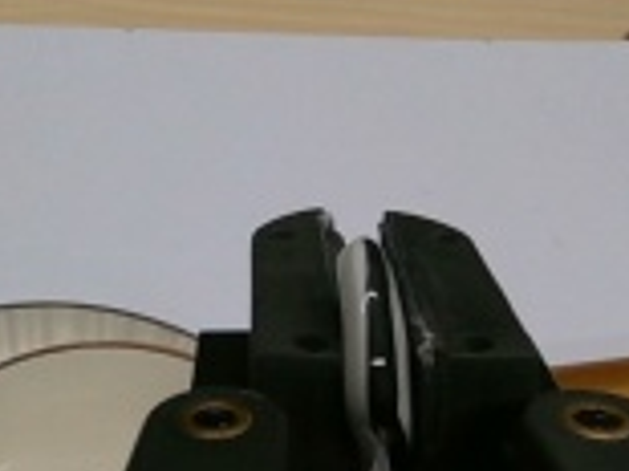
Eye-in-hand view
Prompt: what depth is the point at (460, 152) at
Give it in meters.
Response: Around 0.422 m.

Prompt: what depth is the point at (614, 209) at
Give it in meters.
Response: Around 0.423 m.

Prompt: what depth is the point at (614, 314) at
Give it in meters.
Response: Around 0.382 m.

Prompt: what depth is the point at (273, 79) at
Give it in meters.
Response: Around 0.424 m.

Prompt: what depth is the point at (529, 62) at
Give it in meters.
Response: Around 0.480 m.

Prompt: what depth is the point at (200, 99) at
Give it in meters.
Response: Around 0.404 m.

